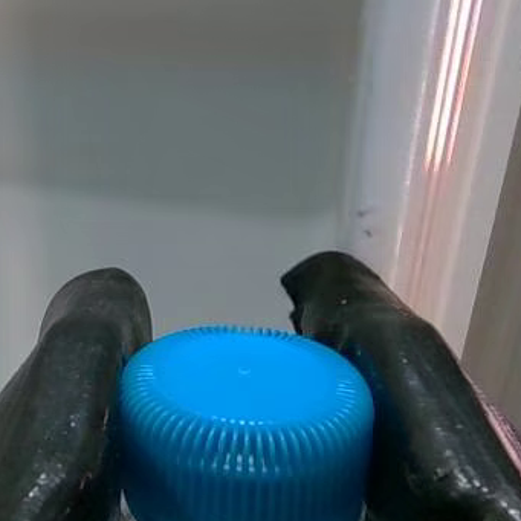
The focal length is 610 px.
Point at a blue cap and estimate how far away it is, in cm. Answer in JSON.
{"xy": [246, 422], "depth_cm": 6.3}
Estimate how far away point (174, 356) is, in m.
0.076
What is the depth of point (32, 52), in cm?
20.2
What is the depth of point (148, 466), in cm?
6.5
